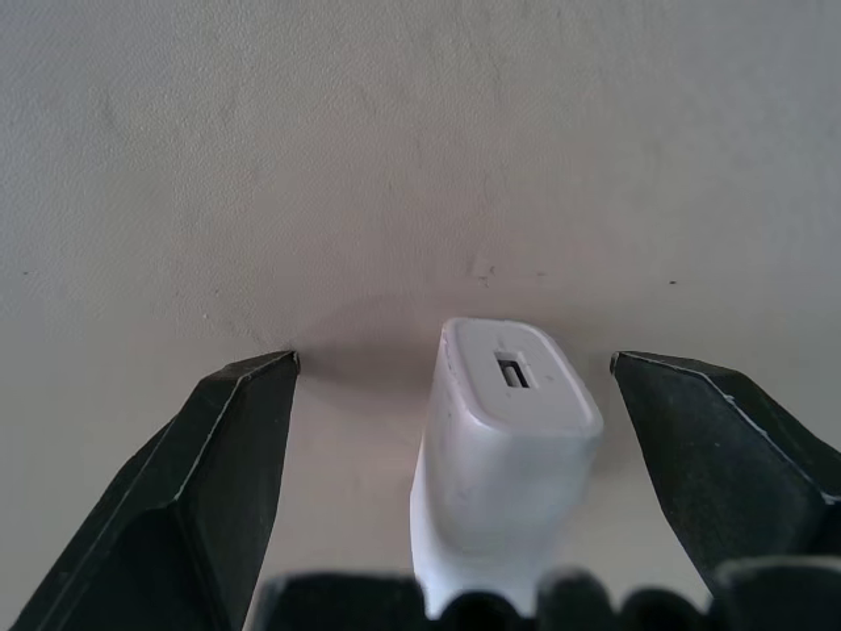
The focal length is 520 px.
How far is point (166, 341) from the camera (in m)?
0.10
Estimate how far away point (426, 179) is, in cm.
9.3
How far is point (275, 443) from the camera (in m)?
0.09
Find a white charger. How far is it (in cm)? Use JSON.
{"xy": [513, 434], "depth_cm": 7.5}
